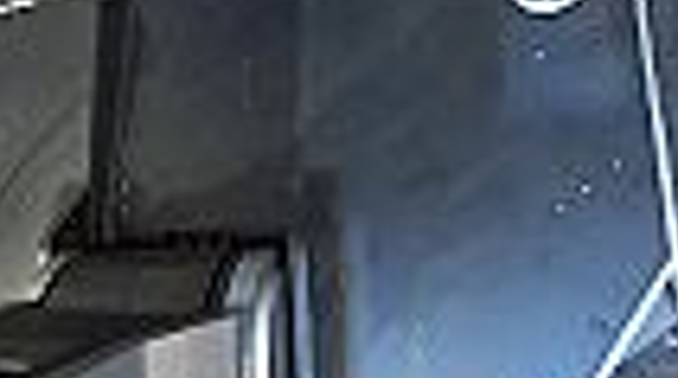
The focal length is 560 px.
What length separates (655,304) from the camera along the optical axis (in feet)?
1.242

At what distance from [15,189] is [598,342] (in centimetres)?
47.1

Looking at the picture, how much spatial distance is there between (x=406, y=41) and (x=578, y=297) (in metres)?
0.207

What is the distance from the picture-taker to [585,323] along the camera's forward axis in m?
0.380

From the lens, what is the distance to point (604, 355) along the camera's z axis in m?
0.376

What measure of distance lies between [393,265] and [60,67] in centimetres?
34.6

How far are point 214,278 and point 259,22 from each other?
25.0 centimetres

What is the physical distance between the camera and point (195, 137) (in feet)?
1.570

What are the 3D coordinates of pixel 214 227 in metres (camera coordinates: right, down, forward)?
(-0.104, 0.032, 0.458)

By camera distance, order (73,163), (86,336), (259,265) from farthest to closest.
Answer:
(73,163)
(259,265)
(86,336)

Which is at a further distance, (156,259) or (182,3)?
(182,3)

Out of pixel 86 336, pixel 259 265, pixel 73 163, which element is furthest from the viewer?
pixel 73 163

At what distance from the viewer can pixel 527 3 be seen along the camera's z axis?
15.68 inches

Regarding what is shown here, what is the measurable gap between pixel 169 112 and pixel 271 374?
0.259 m

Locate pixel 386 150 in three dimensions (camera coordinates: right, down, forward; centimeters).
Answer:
(3.3, -2.8, 41.5)

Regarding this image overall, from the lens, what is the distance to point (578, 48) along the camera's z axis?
0.396m

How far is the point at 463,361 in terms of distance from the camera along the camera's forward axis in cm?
39.0

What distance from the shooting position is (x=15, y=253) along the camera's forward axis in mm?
466

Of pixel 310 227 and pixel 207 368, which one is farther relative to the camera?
pixel 310 227

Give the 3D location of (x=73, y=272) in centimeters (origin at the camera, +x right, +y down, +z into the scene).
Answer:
(-18.6, 5.9, 37.2)

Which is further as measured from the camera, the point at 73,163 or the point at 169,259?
the point at 73,163

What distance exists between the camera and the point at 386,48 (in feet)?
1.390

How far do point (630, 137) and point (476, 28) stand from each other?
0.397ft
